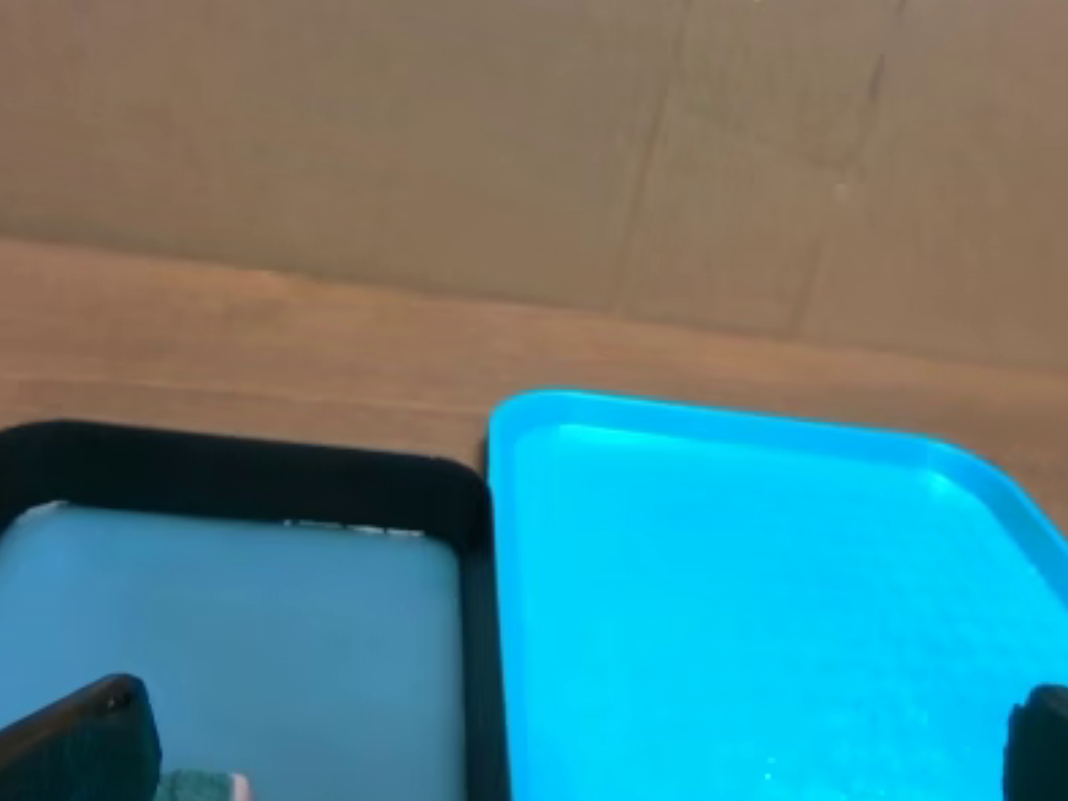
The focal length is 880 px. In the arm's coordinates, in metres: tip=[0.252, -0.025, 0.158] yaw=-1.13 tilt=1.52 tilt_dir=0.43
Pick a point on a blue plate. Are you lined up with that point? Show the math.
Blue plate: pixel (793, 591)
Going straight down, the gripper lands: below the image
Offset right in the image ≈ 0.132 m
Offset up in the image ≈ 0.243 m
Image right, in the arm's axes = (cos(yaw), sin(yaw)) = (cos(-1.13), sin(-1.13)) = (0.427, -0.904)
Image up, in the arm's axes = (-sin(yaw), cos(yaw)) = (0.904, 0.427)
Move = offset right × image right + offset up × image up = 0.132 × (0.427, -0.904) + 0.243 × (0.904, 0.427) = (0.276, -0.016) m
Goal = tip + move = (0.252, -0.025) + (0.276, -0.016) = (0.528, -0.041) m
Distance to move = √(0.276² + (-0.016)²) = 0.276 m
Lined up (within 0.02 m)? 0.276 ≥ 0.02, so no
